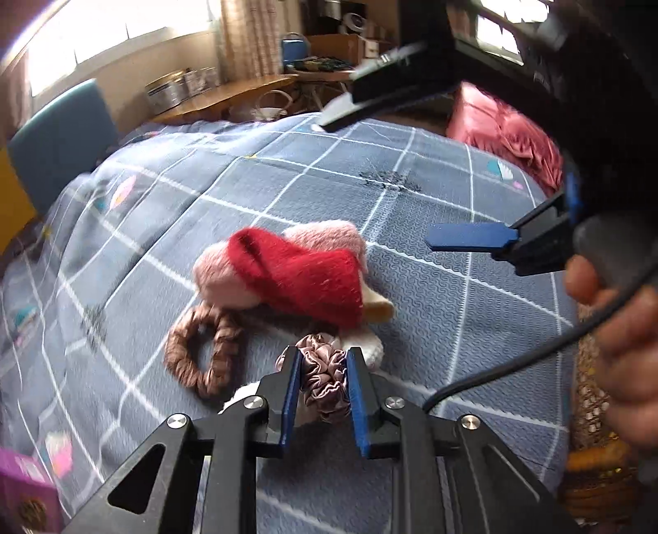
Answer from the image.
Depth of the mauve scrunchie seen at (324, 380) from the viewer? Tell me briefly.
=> 11.7 cm from the camera.
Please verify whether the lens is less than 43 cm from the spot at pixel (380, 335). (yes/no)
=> Yes
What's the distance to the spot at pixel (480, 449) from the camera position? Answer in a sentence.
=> The spot at pixel (480, 449) sits about 5.1 cm away.
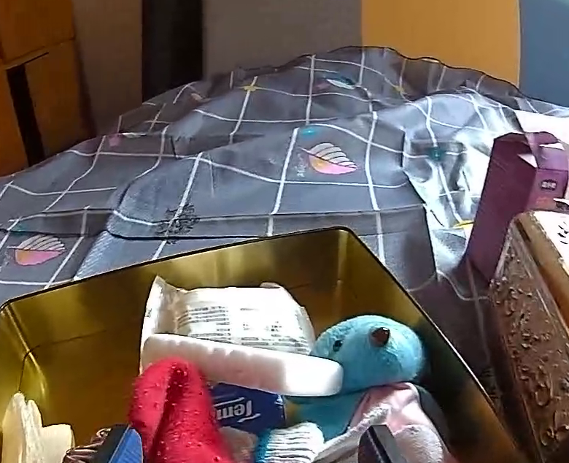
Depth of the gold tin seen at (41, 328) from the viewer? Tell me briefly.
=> 30.4 cm from the camera.
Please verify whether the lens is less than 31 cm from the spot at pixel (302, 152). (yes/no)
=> No
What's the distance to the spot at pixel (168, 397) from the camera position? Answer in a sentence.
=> The spot at pixel (168, 397) sits about 18.6 cm away.
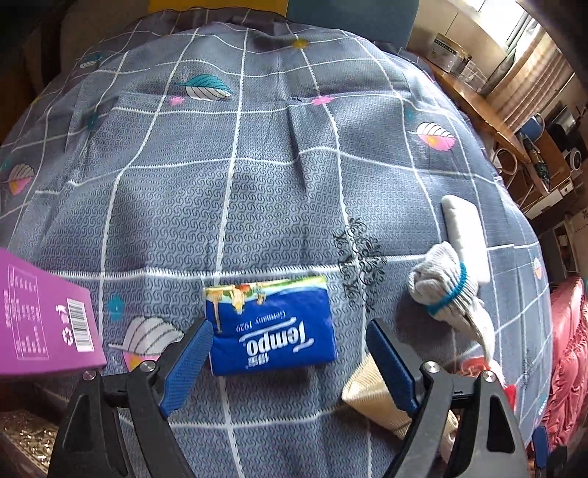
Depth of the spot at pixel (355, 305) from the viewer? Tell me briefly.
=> 15.9 cm from the camera.
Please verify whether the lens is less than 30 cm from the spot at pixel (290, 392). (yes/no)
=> Yes
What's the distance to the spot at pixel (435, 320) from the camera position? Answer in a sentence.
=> The spot at pixel (435, 320) sits about 16.8 cm away.
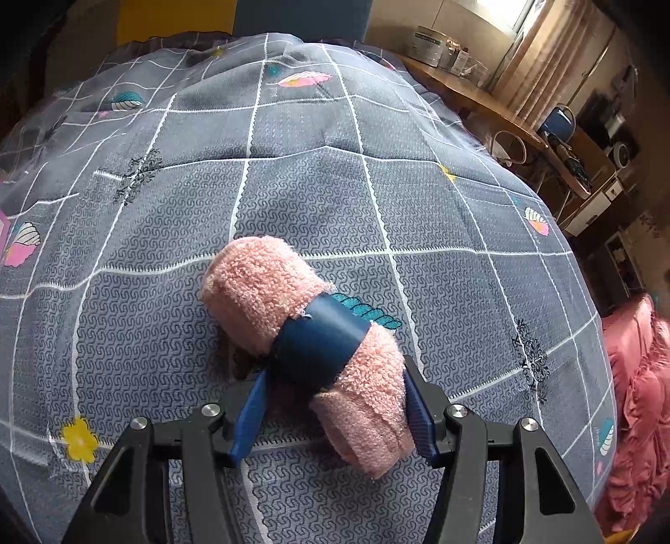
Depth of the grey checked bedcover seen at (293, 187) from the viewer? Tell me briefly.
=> 18.4 cm from the camera.
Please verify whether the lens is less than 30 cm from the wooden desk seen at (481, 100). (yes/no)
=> No
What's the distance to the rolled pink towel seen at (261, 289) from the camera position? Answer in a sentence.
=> The rolled pink towel seen at (261, 289) sits about 10.3 cm away.
